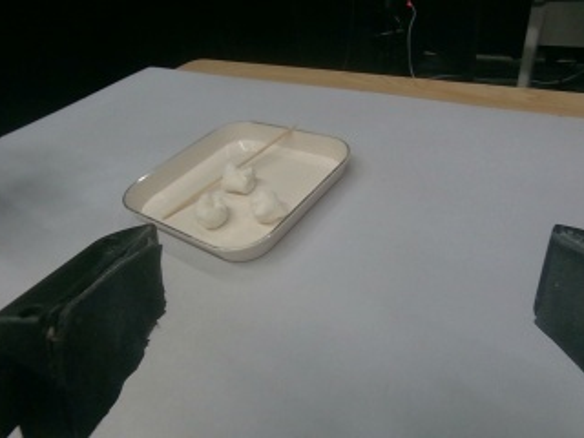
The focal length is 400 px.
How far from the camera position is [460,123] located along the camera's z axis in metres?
0.358

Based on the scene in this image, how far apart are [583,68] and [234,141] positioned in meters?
1.872

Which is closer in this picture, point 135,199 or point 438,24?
point 135,199

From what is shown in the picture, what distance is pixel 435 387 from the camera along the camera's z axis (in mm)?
182

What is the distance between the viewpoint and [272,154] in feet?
1.219

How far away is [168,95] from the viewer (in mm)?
544

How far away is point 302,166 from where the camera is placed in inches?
13.61

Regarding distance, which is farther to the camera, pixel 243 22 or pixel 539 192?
pixel 243 22

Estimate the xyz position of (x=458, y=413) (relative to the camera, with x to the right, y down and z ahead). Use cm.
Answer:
(7.4, 8.6, 17.2)

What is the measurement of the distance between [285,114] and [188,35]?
3.264ft

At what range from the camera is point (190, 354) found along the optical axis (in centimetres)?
22.2

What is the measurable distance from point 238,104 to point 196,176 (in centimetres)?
15.2

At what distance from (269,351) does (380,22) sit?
5.623 ft

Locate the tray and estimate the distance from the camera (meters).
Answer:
[300,176], 0.334 meters

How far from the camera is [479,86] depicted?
451 mm

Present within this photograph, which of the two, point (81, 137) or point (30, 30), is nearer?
point (81, 137)

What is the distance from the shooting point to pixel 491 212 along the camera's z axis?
263 mm

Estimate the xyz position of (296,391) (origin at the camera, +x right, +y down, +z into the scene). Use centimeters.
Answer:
(0.2, 8.5, 19.4)
